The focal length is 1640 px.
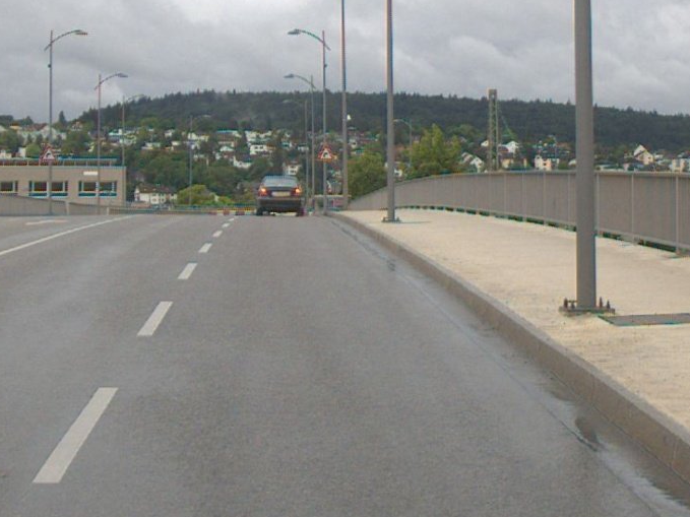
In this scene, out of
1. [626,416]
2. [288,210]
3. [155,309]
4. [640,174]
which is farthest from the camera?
[288,210]

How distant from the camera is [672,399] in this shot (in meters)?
8.23

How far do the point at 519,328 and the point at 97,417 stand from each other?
583 cm

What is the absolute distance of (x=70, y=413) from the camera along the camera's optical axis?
8.02 metres

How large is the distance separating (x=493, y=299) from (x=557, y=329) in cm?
339

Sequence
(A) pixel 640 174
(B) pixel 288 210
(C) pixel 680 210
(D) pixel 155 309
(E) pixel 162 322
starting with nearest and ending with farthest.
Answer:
1. (E) pixel 162 322
2. (D) pixel 155 309
3. (C) pixel 680 210
4. (A) pixel 640 174
5. (B) pixel 288 210

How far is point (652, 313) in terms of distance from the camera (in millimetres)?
12079

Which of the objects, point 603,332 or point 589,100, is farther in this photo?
point 589,100

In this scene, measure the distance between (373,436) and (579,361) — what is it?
3.43m

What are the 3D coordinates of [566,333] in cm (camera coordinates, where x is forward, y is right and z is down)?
(1144, 153, 49)

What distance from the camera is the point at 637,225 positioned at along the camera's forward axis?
2279 centimetres

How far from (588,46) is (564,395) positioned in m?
5.53

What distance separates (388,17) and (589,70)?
887 inches

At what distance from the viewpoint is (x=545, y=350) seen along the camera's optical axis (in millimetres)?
11253

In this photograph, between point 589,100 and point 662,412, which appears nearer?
point 662,412

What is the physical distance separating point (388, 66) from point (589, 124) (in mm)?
22493

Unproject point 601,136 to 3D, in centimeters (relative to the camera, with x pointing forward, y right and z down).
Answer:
(1393, 218, -99)

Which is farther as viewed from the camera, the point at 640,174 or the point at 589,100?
the point at 640,174

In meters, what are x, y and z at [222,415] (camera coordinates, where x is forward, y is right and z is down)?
(8.02, -0.60, 0.72)

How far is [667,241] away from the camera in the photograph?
2120 centimetres

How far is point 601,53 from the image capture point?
13.8 meters

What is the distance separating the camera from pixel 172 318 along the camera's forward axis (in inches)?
531

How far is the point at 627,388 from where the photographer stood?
9319mm
